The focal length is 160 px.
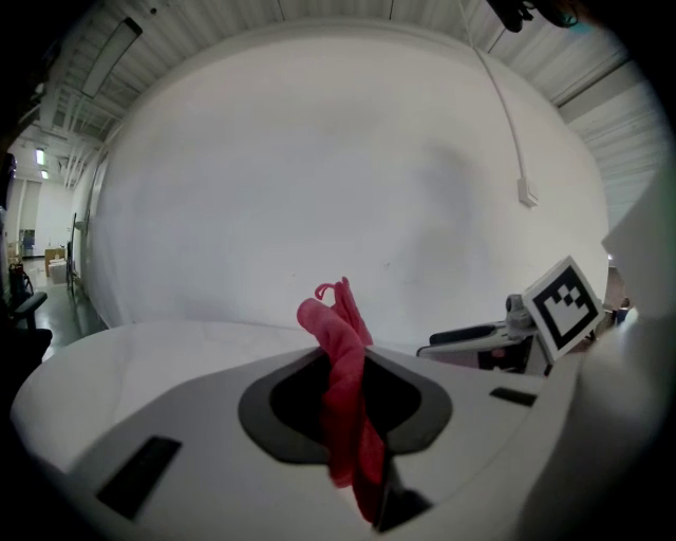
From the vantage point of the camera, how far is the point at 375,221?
394mm

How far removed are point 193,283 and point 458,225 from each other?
0.856m

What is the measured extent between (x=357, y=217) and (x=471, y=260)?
0.359m

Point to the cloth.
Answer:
[342,390]

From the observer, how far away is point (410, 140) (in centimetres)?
37.0

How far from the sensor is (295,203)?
39.7 centimetres

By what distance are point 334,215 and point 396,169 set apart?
0.216 meters

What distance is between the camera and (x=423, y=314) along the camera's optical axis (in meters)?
0.406

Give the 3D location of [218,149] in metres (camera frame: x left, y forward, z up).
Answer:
(0.424, 0.393, 0.421)

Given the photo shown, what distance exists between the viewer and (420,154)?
0.373 meters

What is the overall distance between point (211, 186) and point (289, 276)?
410 mm

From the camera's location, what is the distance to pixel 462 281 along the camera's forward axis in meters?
0.396

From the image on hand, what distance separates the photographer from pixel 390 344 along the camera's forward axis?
16.31 inches

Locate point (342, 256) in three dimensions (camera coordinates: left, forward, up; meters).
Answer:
(-0.007, 0.403, 0.035)

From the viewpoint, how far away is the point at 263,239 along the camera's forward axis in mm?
407
